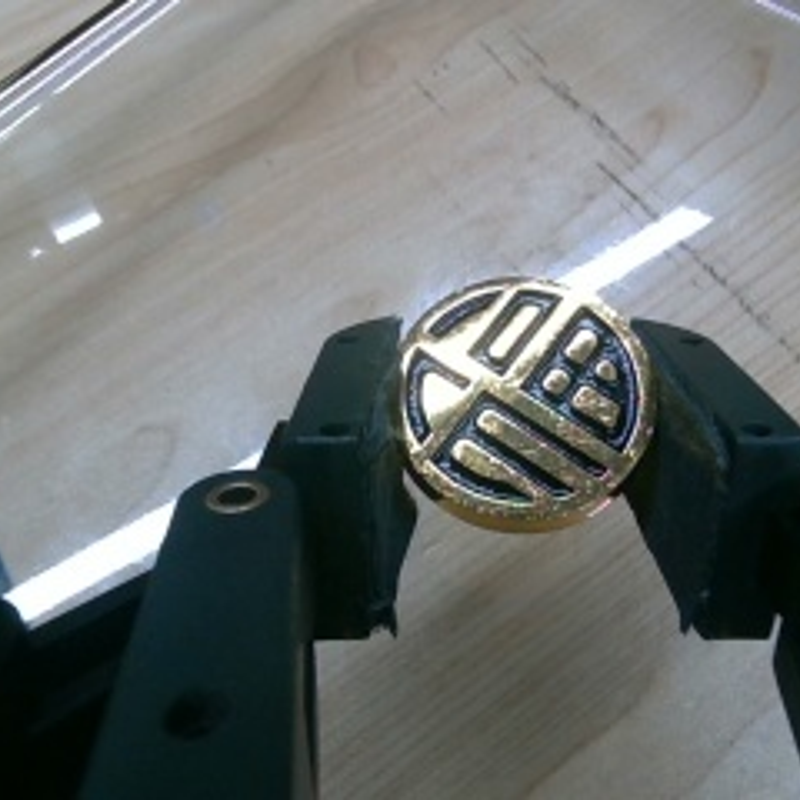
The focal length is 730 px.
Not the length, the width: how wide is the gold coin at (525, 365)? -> 3.2 centimeters
